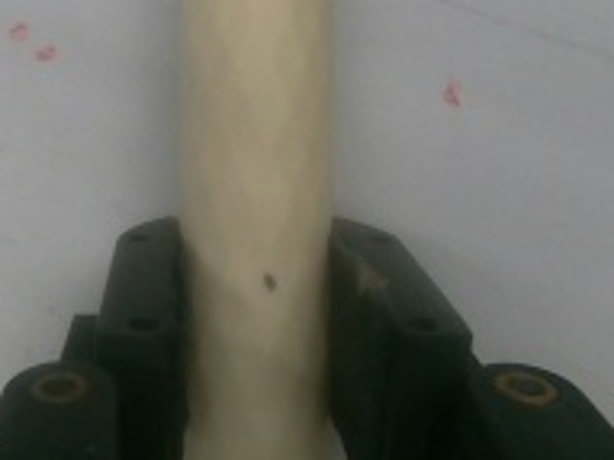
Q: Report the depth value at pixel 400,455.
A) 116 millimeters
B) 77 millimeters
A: B) 77 millimeters
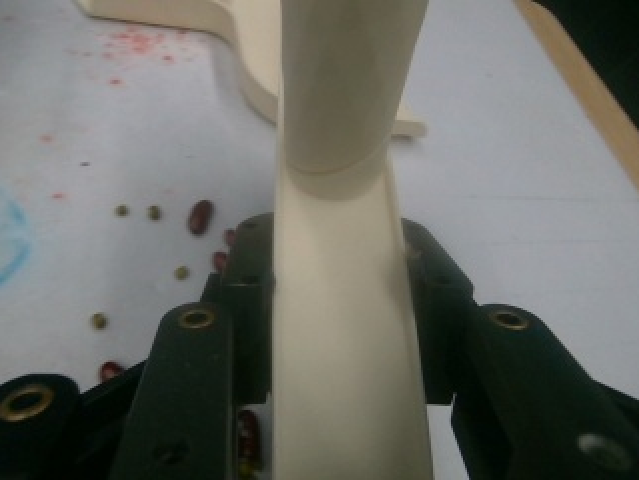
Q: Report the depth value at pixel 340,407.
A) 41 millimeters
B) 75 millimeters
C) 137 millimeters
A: B) 75 millimeters
